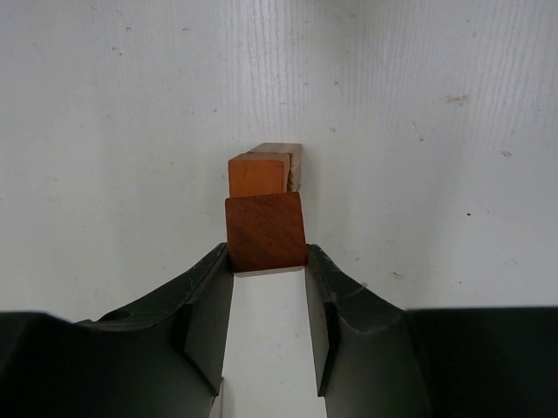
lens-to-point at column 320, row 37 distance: 0.23 m
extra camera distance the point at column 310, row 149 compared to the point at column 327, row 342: 0.18 m
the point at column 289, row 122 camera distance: 0.25 m
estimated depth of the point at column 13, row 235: 0.32 m
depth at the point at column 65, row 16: 0.25 m
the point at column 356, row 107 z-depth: 0.24 m
